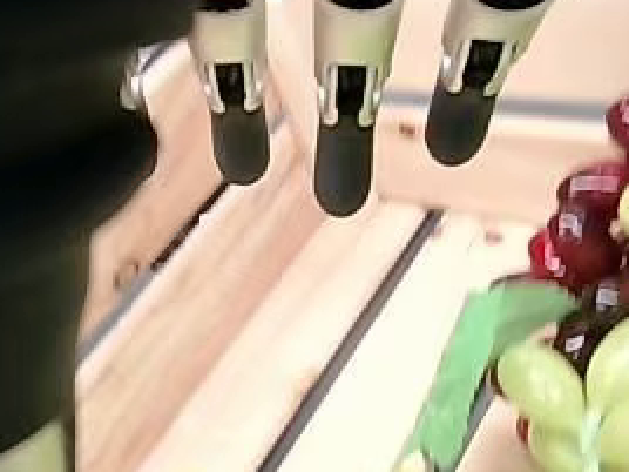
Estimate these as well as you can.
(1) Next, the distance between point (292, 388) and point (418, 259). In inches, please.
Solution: Straight line: 3.2 in.
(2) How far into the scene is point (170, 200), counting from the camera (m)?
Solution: Somewhere near 0.336 m.
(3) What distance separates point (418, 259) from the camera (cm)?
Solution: Point (418, 259) sits about 34.1 cm away.
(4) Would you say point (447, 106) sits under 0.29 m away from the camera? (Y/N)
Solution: Y
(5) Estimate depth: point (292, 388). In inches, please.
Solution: Somewhere near 12.4 in.
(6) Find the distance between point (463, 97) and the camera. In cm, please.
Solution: Approximately 15.9 cm.
